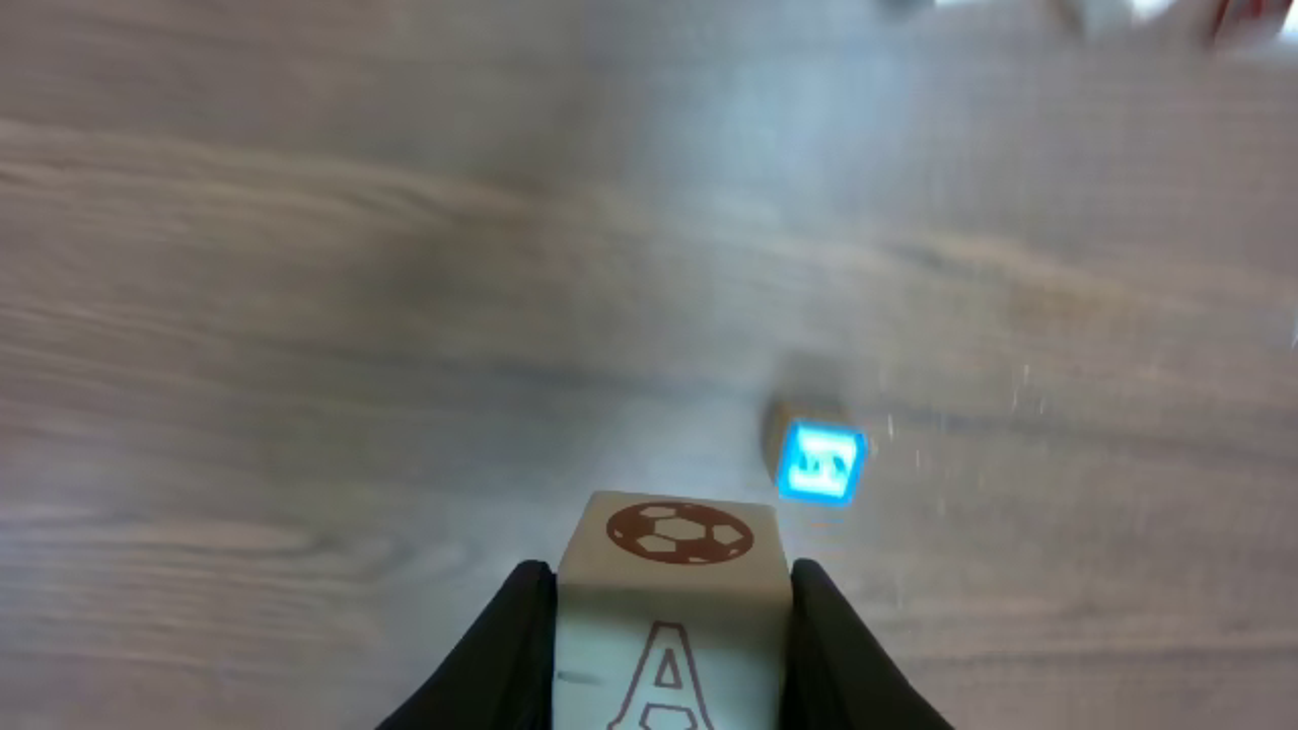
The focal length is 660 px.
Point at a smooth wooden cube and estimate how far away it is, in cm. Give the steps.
Pixel: (674, 568)
Endpoints: (558, 609), (787, 621)
Apparent span = √((787 − 558)² + (621 − 609)²) = 229 px
True span ≈ 2.9 cm
Depth = focal length × true span / apparent span = 660 × 2.9 / 229 = 8.4 cm
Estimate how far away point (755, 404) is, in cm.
27.4
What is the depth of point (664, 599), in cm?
8.2
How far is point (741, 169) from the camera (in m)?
0.246
